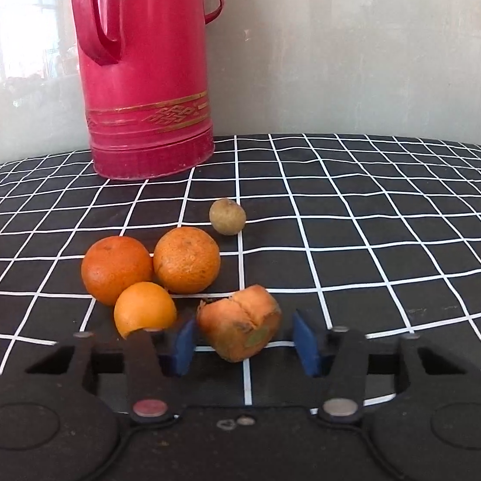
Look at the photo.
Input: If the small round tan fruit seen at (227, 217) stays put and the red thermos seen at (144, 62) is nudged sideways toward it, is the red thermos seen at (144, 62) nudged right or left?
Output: right
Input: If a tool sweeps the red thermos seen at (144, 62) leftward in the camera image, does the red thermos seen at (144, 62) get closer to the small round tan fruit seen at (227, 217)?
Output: no
